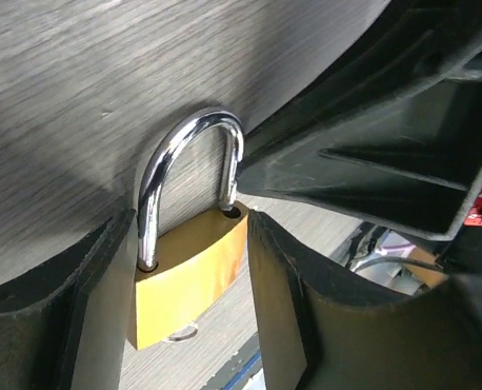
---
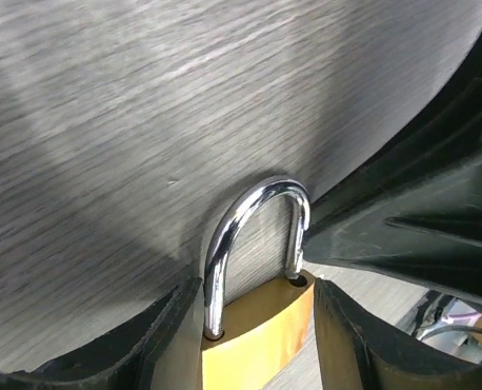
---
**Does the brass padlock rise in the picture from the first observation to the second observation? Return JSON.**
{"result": "no"}

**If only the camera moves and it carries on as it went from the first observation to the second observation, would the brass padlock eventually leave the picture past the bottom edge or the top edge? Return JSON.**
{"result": "the bottom edge"}

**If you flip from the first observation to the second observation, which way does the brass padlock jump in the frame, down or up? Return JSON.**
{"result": "down"}

